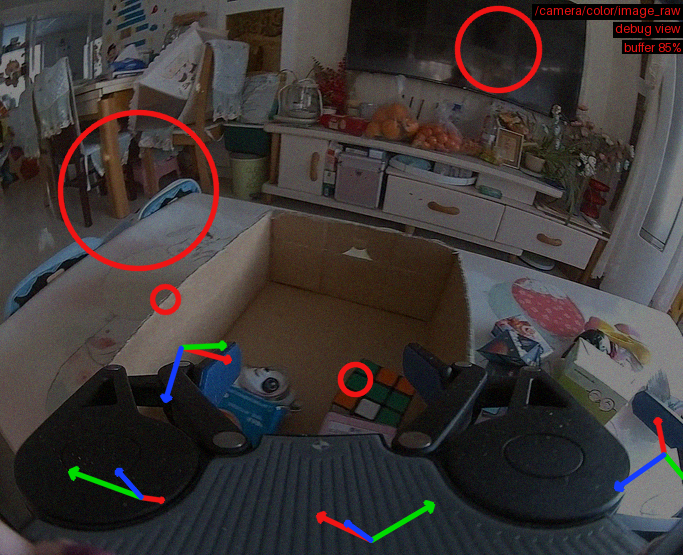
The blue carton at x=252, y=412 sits twenty-one centimetres from the camera.
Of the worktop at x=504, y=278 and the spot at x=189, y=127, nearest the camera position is the worktop at x=504, y=278.
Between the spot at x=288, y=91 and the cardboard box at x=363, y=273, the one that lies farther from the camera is the spot at x=288, y=91.
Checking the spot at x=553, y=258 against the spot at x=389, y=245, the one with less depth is the spot at x=389, y=245.
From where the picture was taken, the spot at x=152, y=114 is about one hundred twenty-three centimetres away.
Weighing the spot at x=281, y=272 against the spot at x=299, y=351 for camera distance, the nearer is the spot at x=299, y=351.
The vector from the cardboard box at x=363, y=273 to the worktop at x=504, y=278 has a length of twenty-five centimetres.
